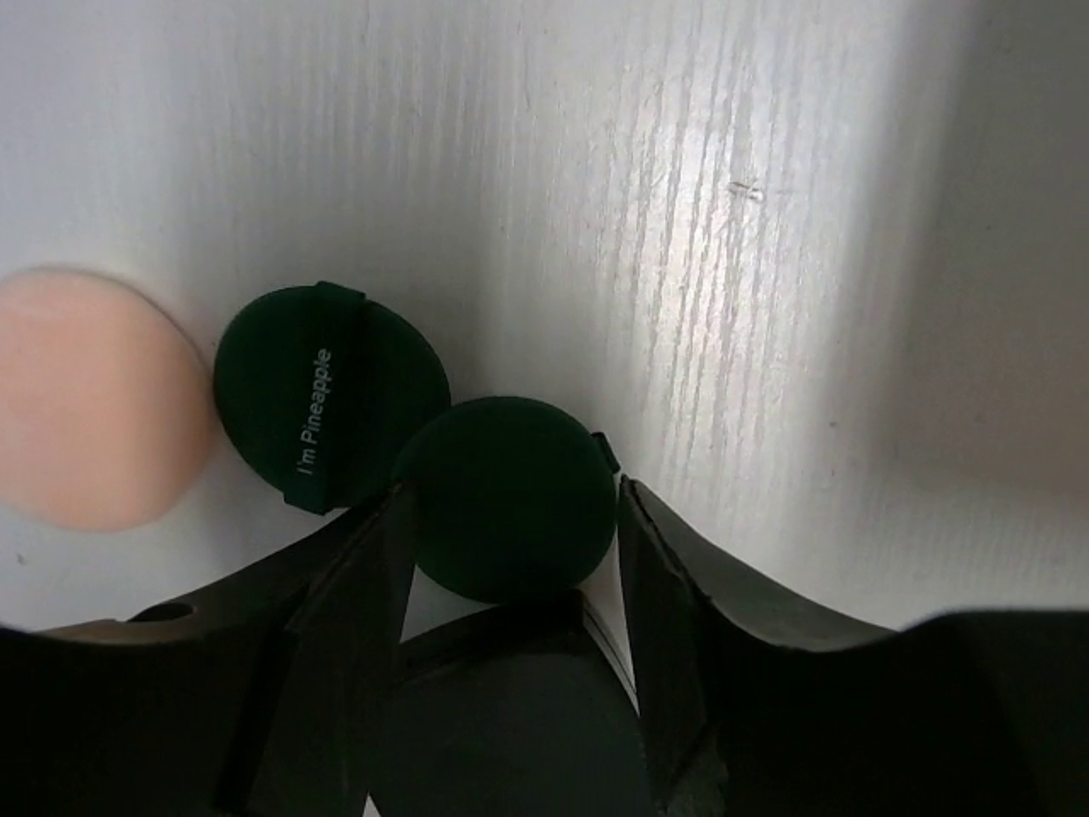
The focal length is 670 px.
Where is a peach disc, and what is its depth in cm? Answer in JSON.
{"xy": [77, 400], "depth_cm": 14.5}
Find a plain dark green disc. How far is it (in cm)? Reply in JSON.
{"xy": [502, 485], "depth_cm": 14.6}
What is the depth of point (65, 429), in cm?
14.6
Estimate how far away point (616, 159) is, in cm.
14.0
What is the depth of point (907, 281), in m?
0.147
